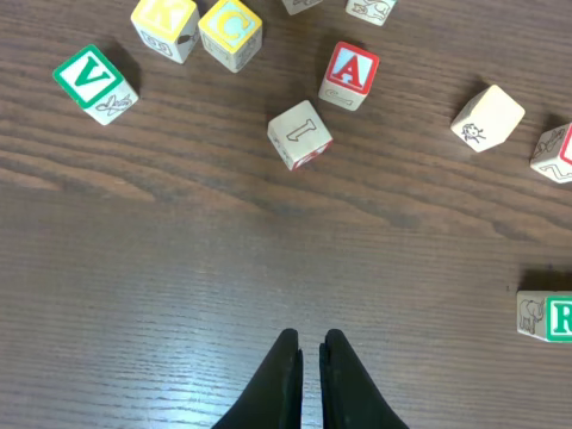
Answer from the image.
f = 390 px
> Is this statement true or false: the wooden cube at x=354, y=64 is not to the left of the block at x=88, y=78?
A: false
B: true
B
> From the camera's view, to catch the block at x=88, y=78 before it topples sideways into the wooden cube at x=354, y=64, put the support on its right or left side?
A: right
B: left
A
